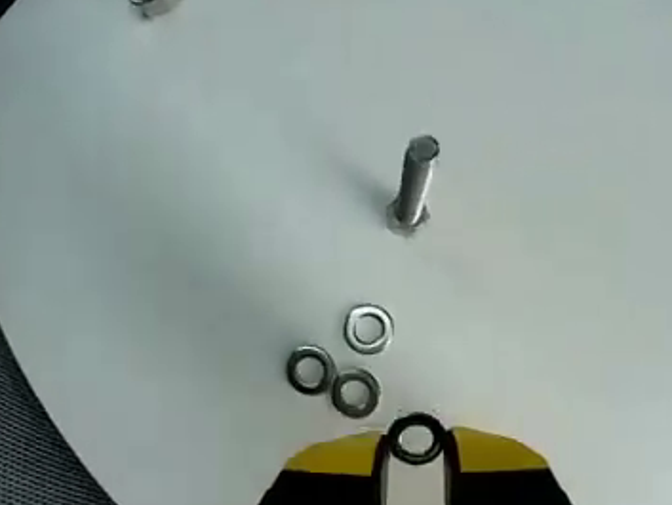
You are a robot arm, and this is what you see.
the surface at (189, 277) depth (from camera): 0.168 m
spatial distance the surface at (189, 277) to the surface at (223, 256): 0.018 m
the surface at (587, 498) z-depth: 0.129 m
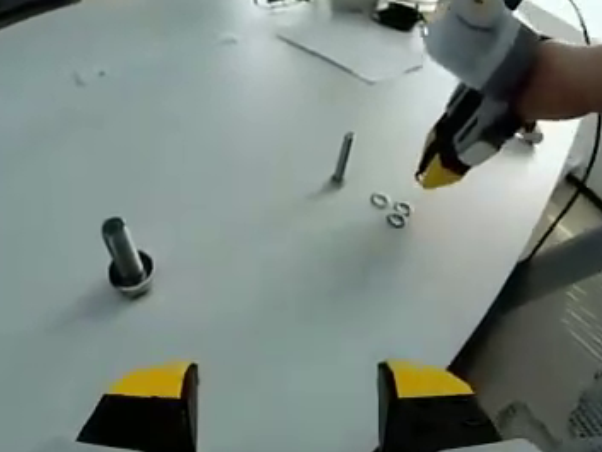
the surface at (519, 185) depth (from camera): 0.425 m
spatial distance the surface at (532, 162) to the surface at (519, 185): 0.090 m
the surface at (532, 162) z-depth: 0.472 m
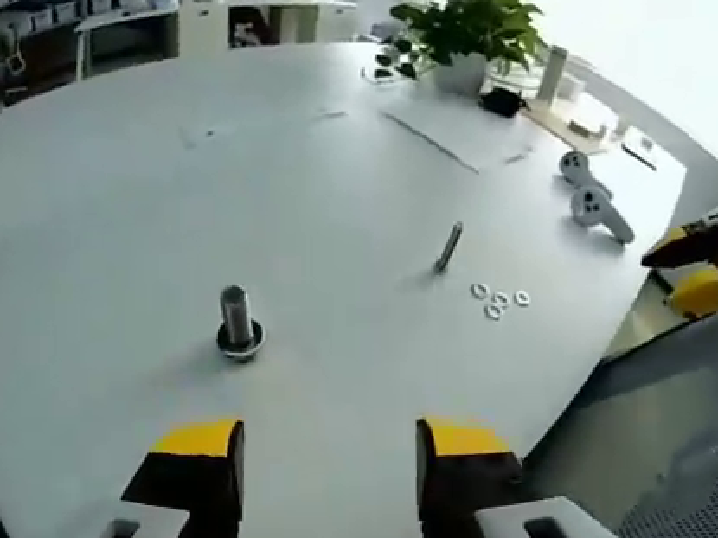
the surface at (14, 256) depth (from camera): 0.286 m
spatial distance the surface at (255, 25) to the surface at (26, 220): 4.206 m
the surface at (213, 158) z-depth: 0.472 m
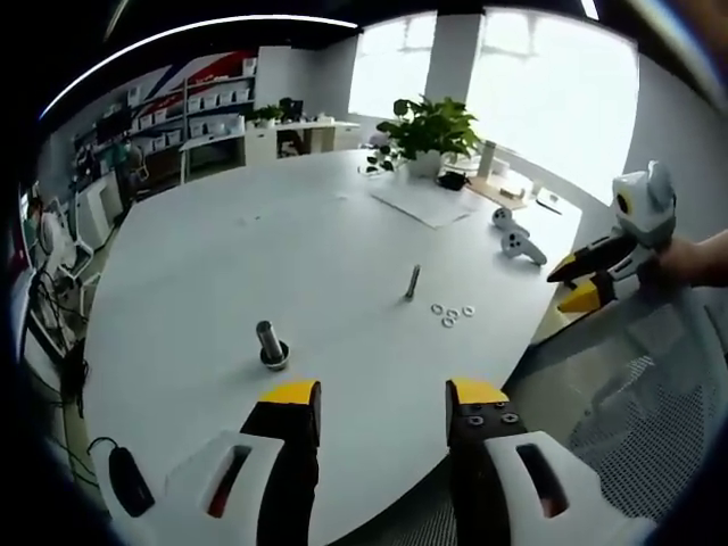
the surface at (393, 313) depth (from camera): 0.346 m
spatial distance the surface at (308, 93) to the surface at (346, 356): 6.136 m
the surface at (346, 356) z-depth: 0.282 m
